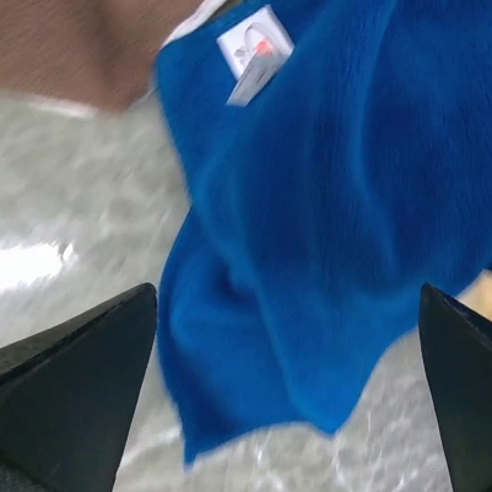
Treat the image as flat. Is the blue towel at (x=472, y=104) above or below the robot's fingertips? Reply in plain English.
In the image, the blue towel at (x=472, y=104) is above the robot's fingertips.

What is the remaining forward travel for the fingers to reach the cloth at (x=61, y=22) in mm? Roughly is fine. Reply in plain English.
For the fingertips to be even with the cloth at (x=61, y=22), the arm must advance 60 mm.

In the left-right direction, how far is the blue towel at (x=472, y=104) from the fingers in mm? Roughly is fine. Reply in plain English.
For the fingers to line up with the blue towel at (x=472, y=104), the hand should shift 60 mm right.

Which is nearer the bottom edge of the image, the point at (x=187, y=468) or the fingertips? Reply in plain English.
The point at (x=187, y=468) is nearer the bottom of the image than the fingertips.

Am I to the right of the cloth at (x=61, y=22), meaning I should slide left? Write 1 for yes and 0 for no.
1

